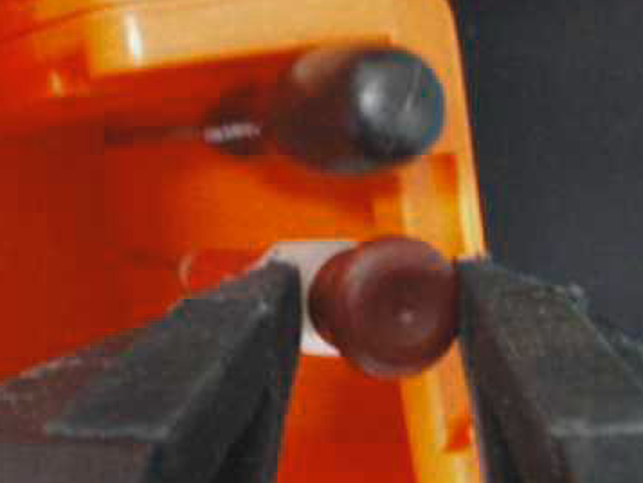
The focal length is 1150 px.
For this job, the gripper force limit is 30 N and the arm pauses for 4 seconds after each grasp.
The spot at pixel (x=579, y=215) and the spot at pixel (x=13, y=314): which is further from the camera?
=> The spot at pixel (x=579, y=215).
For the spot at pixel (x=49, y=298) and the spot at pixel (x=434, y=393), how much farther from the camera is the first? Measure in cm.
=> 12.1cm.
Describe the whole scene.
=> A bright orange container sits on a dark surface, with a dark-handled tool that looks like a screwdriver lying in it. Two dark gripper jaws are on either side of a dark red object with a rounded end, and something white is visible beneath it. The picture is rather blurry.
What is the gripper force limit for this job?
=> The gripper force limit is 30 N.
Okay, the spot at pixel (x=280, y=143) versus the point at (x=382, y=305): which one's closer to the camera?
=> The point at (x=382, y=305).
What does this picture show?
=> It shows a gripper with its jaws around a dark red, round-ended object over an orange container that also holds a dark-handled tool.
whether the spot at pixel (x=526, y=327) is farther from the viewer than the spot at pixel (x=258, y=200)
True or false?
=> False.
